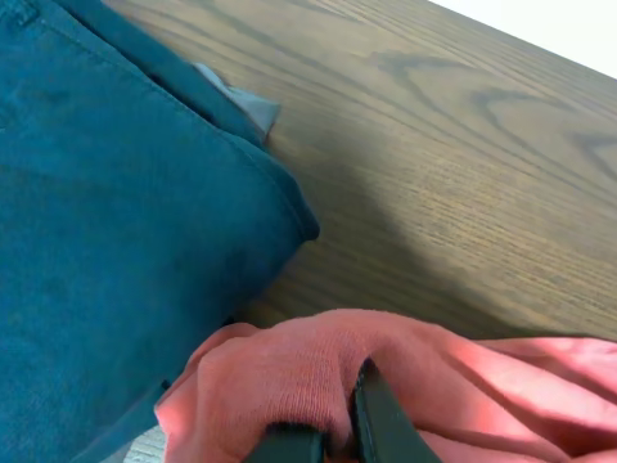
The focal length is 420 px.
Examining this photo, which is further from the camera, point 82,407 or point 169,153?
point 169,153

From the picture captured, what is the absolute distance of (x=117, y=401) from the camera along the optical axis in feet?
0.531

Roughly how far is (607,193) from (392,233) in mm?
219

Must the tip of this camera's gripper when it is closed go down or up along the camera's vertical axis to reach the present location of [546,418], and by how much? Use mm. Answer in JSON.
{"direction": "down", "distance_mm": 87}

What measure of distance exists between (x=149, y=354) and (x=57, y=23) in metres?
0.183

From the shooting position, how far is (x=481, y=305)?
12.14 inches

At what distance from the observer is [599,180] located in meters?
0.366

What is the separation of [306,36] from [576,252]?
0.299 meters

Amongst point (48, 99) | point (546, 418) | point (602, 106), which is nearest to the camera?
point (48, 99)

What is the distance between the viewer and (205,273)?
179 millimetres

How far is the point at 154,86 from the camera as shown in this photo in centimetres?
20.7

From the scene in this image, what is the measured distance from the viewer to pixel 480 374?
0.257 m

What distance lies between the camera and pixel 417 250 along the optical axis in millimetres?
316

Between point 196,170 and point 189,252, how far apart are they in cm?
3.7

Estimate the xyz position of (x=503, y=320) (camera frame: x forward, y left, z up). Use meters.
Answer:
(0.307, -0.149, -0.068)

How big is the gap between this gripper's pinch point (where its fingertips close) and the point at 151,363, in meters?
0.102

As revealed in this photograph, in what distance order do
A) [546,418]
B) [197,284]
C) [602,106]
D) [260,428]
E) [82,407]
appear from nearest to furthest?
[260,428] → [82,407] → [197,284] → [546,418] → [602,106]

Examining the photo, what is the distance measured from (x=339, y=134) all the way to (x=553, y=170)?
19.9 centimetres

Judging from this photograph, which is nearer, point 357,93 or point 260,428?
point 260,428

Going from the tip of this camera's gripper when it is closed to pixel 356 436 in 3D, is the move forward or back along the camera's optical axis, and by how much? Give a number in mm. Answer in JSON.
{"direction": "back", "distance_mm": 20}

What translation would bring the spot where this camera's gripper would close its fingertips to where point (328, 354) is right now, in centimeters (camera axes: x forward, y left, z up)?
(-1.3, 0.2, 1.0)

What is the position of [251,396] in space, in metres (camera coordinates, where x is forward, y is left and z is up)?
(0.074, 0.010, -0.029)

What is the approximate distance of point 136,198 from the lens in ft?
0.574

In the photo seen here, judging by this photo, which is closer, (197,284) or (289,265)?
(197,284)

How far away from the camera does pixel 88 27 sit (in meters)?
0.241

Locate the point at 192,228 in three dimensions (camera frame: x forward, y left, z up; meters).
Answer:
(0.178, 0.048, 0.001)

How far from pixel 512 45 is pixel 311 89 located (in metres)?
0.223
